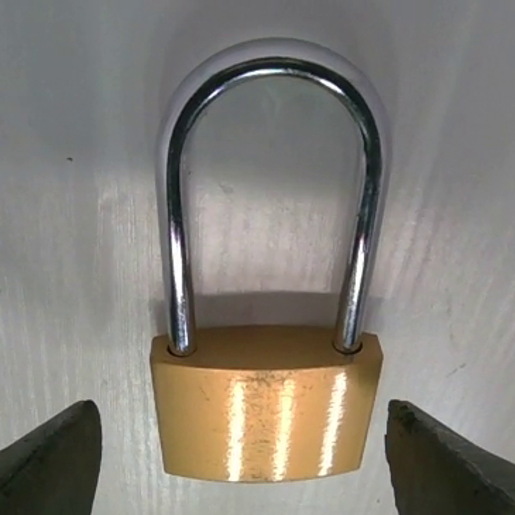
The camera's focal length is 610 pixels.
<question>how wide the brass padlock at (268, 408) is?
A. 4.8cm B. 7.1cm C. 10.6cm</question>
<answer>A</answer>
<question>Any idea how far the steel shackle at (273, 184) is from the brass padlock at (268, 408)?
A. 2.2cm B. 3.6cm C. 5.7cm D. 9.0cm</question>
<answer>C</answer>
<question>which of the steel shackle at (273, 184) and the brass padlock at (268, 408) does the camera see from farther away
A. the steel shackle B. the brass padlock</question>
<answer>B</answer>
